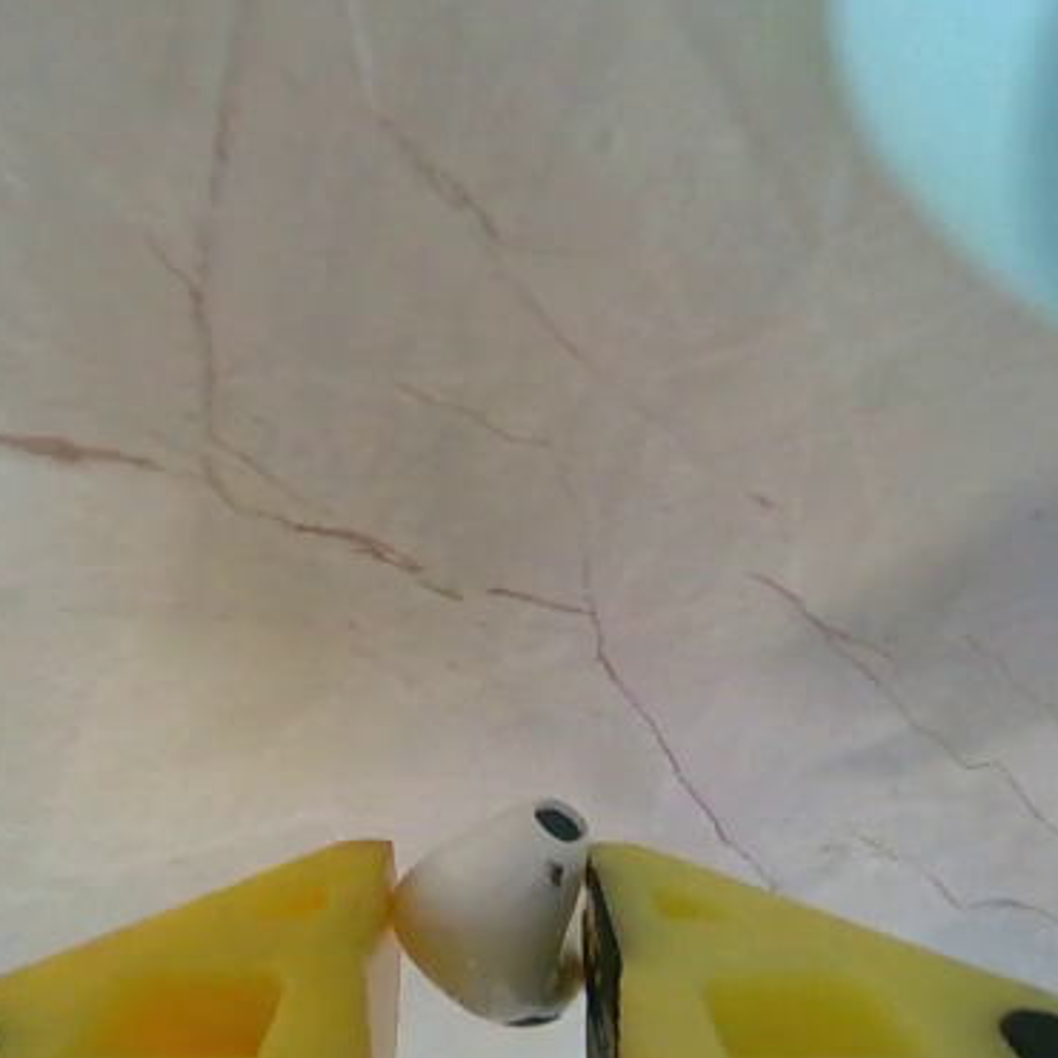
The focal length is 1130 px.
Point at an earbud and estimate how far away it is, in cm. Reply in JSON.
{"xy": [481, 910], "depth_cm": 8.4}
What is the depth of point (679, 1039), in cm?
6.1
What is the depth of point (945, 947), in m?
0.158
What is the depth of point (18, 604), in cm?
8.1
